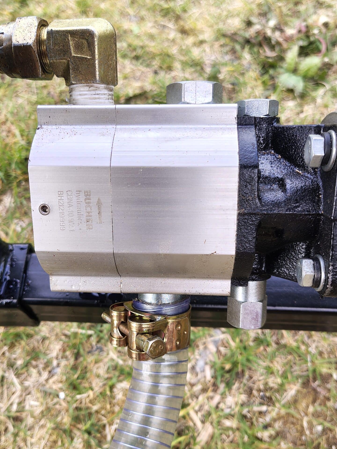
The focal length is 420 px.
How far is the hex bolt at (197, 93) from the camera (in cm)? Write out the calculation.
Edges: (166, 92), (222, 92)
Physical size ≈ 2.7 cm
Size in the image = 222 - 166 = 56 px
Distance from the camera = focal length × physical size / size in the image = 420 × 2.7 / 56 = 20.2 cm
